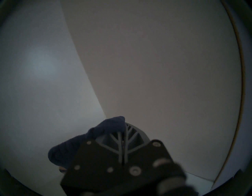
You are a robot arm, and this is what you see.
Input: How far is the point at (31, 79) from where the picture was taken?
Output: 32.9 centimeters
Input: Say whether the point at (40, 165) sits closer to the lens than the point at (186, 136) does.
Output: No
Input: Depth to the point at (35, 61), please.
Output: 33.4 centimeters
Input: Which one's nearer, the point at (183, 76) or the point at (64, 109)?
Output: The point at (183, 76)
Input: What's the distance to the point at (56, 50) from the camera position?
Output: 38.4 centimeters
